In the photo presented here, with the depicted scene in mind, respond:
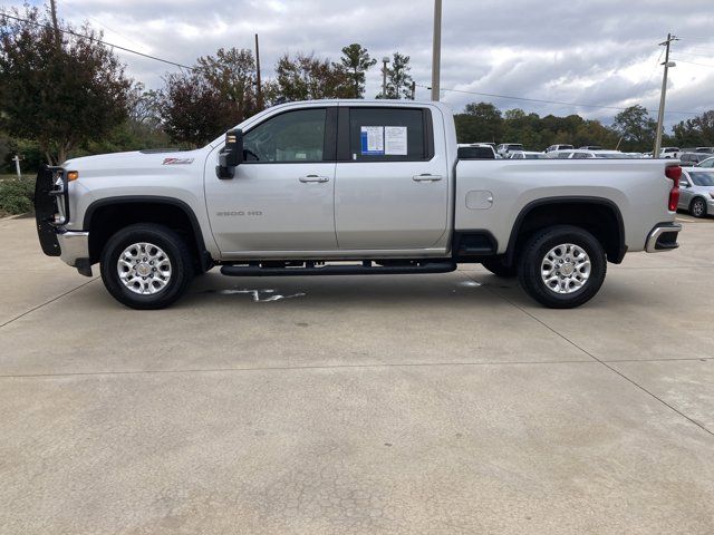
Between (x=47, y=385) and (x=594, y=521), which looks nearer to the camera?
(x=594, y=521)

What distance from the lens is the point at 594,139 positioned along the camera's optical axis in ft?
261

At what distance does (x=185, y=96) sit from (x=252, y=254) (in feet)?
66.0

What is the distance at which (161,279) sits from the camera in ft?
19.7

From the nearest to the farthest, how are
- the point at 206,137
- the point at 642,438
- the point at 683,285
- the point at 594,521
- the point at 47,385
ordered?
the point at 594,521 → the point at 642,438 → the point at 47,385 → the point at 683,285 → the point at 206,137

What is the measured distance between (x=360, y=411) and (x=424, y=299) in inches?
123

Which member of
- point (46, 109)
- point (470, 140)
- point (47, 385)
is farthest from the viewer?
point (470, 140)

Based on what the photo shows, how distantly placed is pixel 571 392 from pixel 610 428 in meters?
0.53

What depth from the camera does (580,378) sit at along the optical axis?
14.3 ft

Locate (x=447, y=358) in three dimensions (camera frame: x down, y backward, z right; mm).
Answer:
(732, -4750, 732)

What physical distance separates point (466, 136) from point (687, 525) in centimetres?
6846

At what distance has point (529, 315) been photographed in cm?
602

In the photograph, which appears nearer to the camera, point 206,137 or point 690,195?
point 690,195

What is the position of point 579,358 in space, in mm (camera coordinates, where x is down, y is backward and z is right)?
(736, -4777, 1801)

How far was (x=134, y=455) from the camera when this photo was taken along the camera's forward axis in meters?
3.23

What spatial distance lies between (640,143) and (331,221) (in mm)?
81491

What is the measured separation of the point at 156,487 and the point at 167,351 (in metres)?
2.08

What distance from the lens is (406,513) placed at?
2.73 metres

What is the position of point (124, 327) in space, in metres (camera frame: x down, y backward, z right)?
(0.56, -5.59, -2.20)

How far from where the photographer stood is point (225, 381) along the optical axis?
14.0 feet

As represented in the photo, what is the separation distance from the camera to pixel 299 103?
6008 millimetres

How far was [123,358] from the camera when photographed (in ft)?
15.5

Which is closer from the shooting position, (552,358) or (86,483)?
(86,483)
